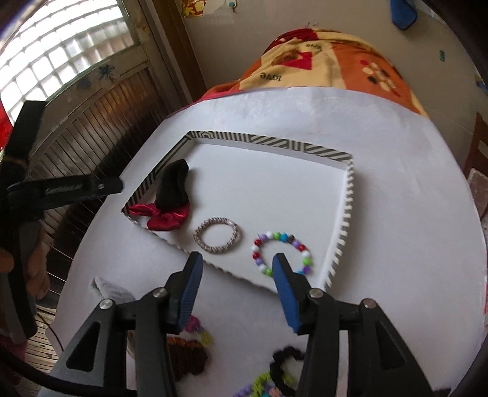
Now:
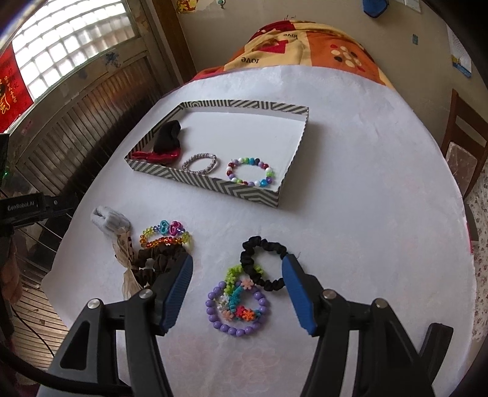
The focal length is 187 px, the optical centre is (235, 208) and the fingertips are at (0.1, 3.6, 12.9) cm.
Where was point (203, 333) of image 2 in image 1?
out of view
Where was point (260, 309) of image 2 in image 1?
out of view
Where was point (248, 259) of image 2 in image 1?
[277, 371]
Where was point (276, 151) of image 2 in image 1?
[313, 220]
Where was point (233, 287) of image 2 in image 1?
[260, 395]
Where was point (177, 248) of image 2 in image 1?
[195, 350]
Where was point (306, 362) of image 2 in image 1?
out of view
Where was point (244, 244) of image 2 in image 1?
[274, 355]
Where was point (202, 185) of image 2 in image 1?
[222, 269]
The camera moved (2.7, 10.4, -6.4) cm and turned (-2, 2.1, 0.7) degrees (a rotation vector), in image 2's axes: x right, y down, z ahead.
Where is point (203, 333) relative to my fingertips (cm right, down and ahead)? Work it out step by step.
In image 1: out of view, so can't triangulate
Depth by eye ≈ 17.7 cm
Right of the camera ≈ -3.7 cm
Down from the camera ≈ 14.2 cm
From the fingertips = (right, down, depth) − fingertips = (-3.7, 14.2, 17.7) − (0.1, 3.6, 12.9) = (-3.8, 10.6, 4.8) cm
Is that point where the fingertips would close? no
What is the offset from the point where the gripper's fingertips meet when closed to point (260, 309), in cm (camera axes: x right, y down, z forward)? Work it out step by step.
In image 1: out of view, so can't triangulate
Depth by eye ≈ 17.7 cm
Right of the camera ≈ 2.6 cm
Down from the camera ≈ 10.6 cm
From the fingertips = (right, down, depth) − fingertips = (2.6, 10.6, 17.7) − (0.1, 3.6, 12.9) = (2.5, 7.0, 4.8) cm
Is that point where the fingertips would close? no
